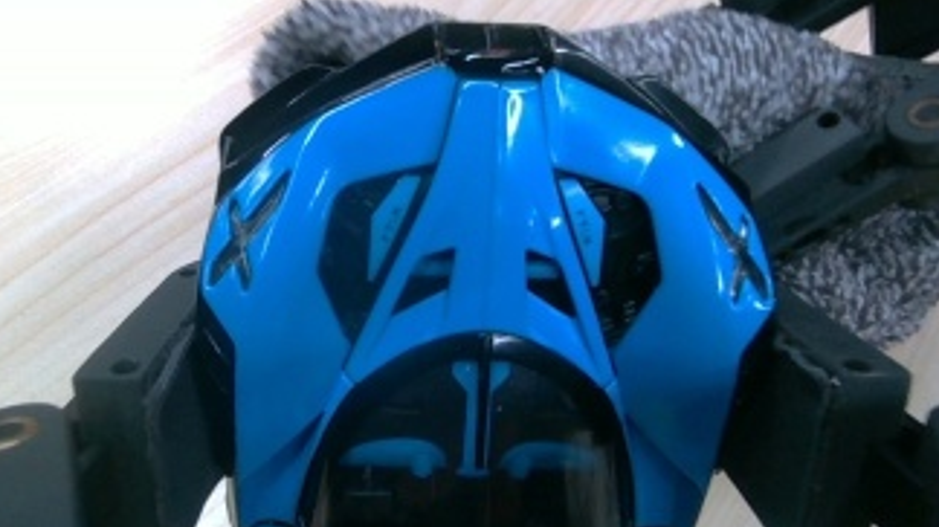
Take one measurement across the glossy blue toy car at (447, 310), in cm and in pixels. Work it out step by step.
True size ≈ 6.3 cm
Edges: (201, 312), (772, 308)
Size in the image = √((772 - 201)² + (312 - 308)²) = 571 px
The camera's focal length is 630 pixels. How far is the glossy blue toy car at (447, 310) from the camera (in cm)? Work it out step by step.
Depth = focal length · true size / size in the image = 630 · 6.3 / 571 = 7.0 cm
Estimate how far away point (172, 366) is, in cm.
7.0
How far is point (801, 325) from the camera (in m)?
0.071
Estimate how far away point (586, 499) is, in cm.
6.9
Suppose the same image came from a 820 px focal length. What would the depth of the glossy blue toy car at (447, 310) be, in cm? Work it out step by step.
Depth = focal length · true size / size in the image = 820 · 6.3 / 571 = 9.0 cm
